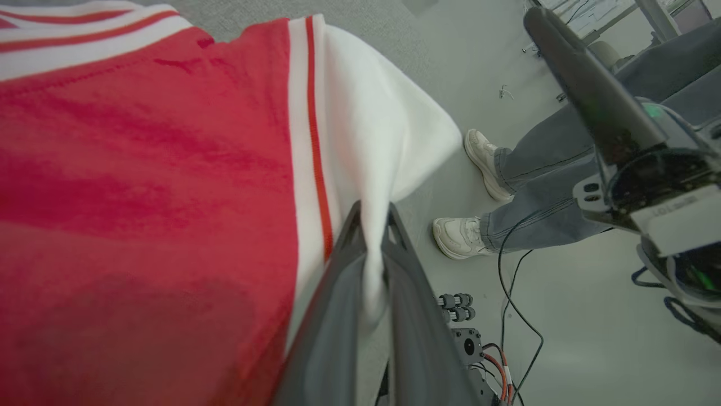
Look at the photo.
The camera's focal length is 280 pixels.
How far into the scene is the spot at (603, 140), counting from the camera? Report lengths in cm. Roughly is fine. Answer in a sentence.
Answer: The distance between the lens and the spot at (603, 140) is 12 cm.
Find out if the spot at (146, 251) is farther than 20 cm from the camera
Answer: no
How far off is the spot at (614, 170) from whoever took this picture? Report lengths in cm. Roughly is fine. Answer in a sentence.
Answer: The spot at (614, 170) is at a depth of 12 cm.
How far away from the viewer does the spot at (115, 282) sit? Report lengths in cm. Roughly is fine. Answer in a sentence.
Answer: Measured from the camera, the spot at (115, 282) is 10 cm away.
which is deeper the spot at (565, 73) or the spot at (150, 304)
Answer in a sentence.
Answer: Measured from the camera, the farther of the spot at (565, 73) and the spot at (150, 304) is the spot at (565, 73).
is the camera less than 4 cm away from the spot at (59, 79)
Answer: no
